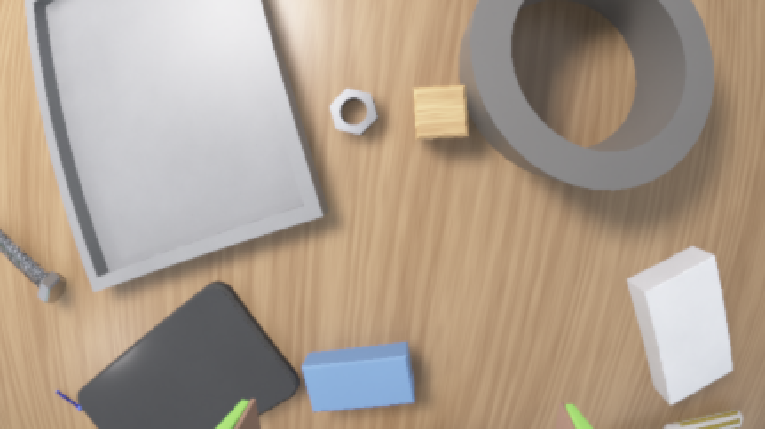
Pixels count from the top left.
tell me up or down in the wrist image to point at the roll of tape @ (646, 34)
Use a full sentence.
To point right at the roll of tape, the image-frame shift for the gripper is up.

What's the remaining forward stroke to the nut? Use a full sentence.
In the pointing direction, the distance still to close between the jaws and the nut is 99mm.

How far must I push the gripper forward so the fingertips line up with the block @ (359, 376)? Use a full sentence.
Counting only the direction the gripper points, the block @ (359, 376) is ahead of the jaw tips by 83mm.

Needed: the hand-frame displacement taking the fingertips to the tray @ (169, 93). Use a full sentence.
Your fingertips get to the tray if you move the hand 123mm left, 109mm up and 102mm forward.

